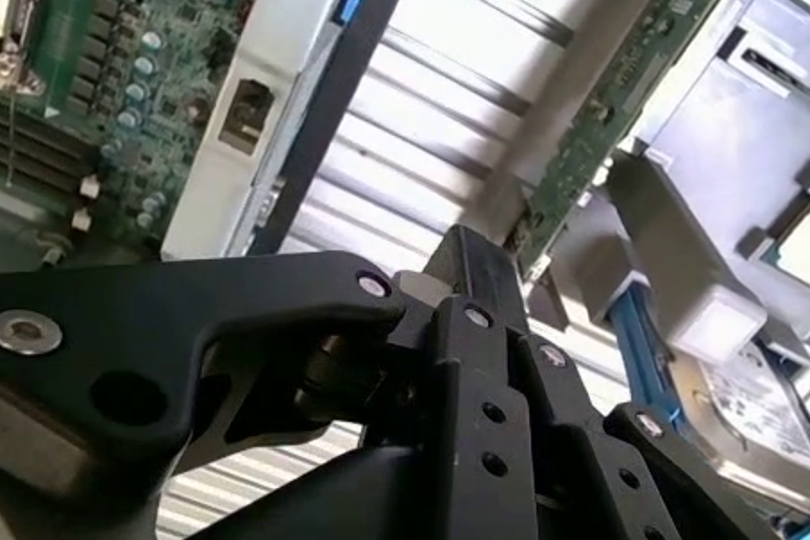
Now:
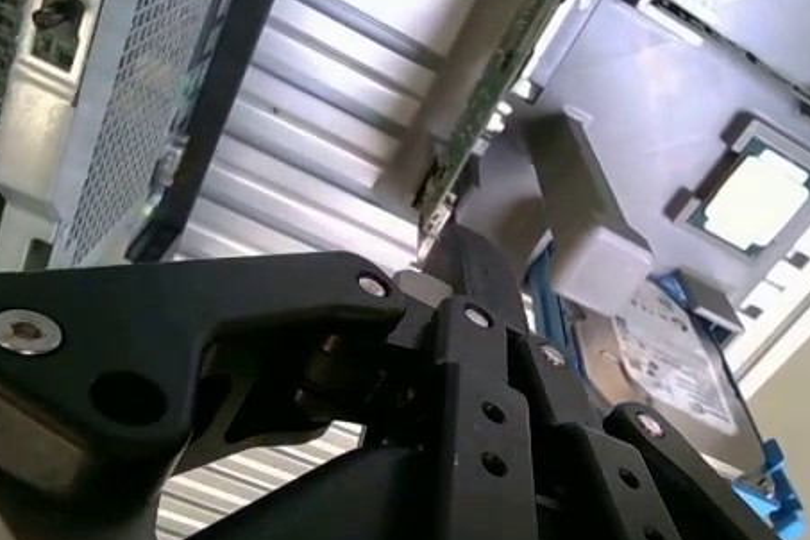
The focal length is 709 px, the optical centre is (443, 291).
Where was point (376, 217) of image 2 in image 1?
hidden
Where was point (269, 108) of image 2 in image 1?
[357, 150]
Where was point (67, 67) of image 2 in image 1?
[249, 150]
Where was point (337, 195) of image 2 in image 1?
[419, 233]
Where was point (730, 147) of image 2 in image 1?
[805, 189]
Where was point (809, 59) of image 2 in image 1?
out of view
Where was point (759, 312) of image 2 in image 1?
out of view
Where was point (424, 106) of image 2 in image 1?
[510, 149]
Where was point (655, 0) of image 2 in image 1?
[745, 54]
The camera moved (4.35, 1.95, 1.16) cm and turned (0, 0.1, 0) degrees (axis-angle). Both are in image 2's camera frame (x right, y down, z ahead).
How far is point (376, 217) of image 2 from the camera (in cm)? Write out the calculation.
Match in image 1: hidden, so can't triangulate
Depth ≈ 38.7 cm
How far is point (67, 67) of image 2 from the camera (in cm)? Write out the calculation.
Match in image 1: (249, 150)
Lens distortion: small
Without the rotation = (249, 150) rotated by (0, -0.1, 0) degrees = (248, 150)
Parallax in x = 248 − 67 = 181 px
Pixels from centre = 248 − 443 = -195 px
Depth = (focal length × move right − pixels from centre × move ahead) ÷ parallax = (709 × 4.35 − (-195) × 1.16) ÷ 181 = (3084.15 − (-226.2)) ÷ 181 = 3310.35 ÷ 181 = 18.3 cm
